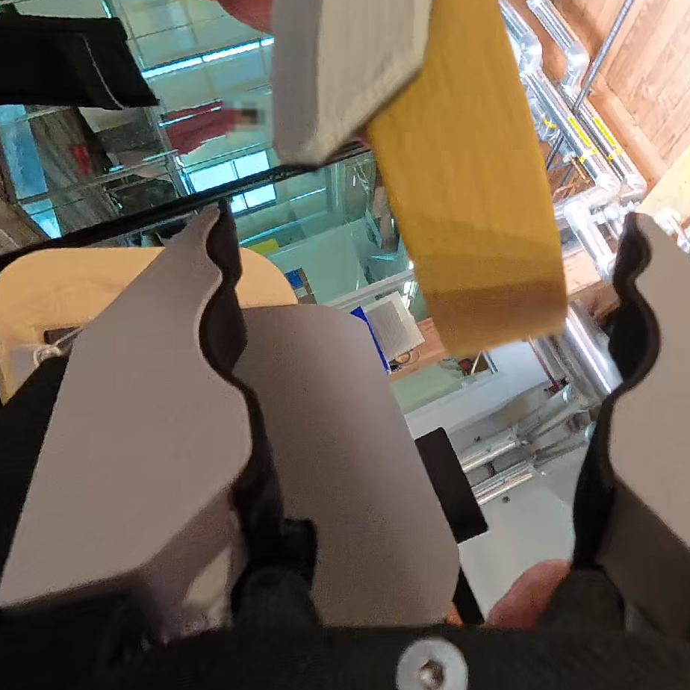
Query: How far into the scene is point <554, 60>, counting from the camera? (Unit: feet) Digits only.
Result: 11
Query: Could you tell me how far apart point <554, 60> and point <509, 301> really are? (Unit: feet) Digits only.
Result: 13
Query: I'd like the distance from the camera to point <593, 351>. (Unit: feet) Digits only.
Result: 10
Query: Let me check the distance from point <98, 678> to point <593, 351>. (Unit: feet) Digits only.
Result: 11
